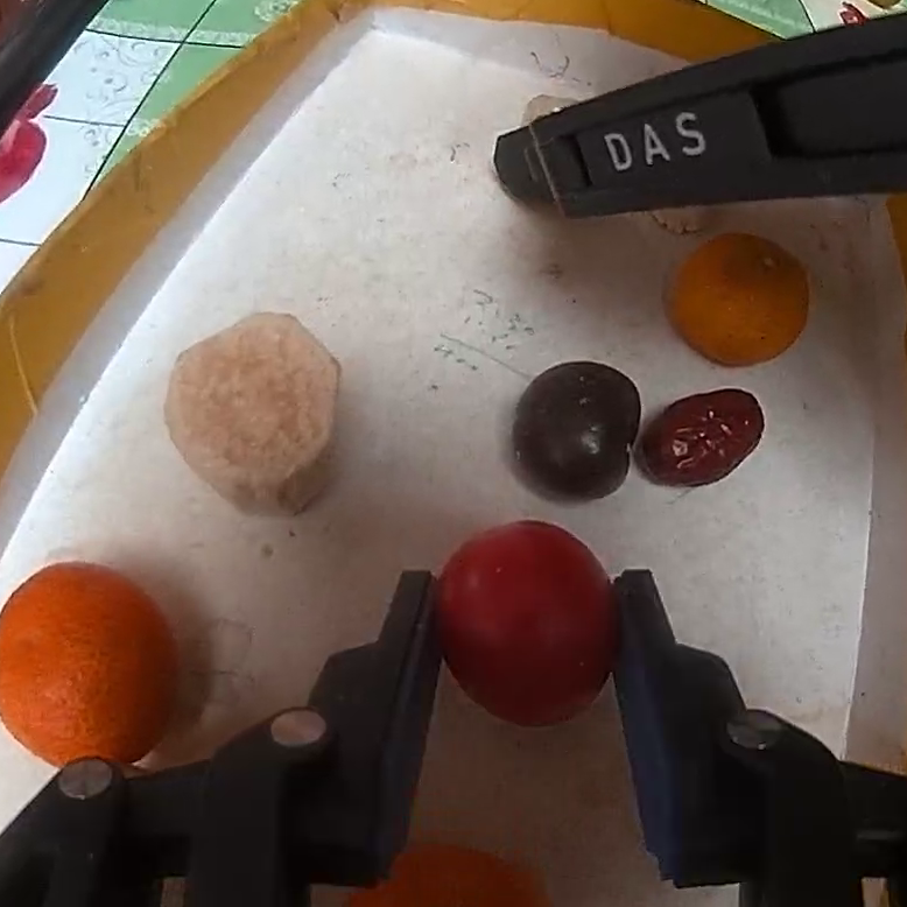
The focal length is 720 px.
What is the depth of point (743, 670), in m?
0.14
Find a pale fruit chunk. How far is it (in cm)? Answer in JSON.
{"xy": [251, 400], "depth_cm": 11.2}
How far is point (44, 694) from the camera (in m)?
0.08
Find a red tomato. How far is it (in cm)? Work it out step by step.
Pixel: (522, 600)
Edges: (438, 630), (613, 616)
Size in pixels = √((613 − 438)² + (630 − 616)²) = 176 px
True size ≈ 2.7 cm
Distance from the camera = focal length × true size / size in pixels = 720 × 2.7 / 176 = 11.0 cm
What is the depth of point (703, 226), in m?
0.19
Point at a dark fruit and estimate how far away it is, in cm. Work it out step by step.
Pixel: (581, 410)
Edges: (556, 497), (592, 363)
Size in pixels = √((592 − 556)² + (497 − 363)²) = 139 px
True size ≈ 2.7 cm
Distance from the camera = focal length × true size / size in pixels = 720 × 2.7 / 139 = 14.0 cm
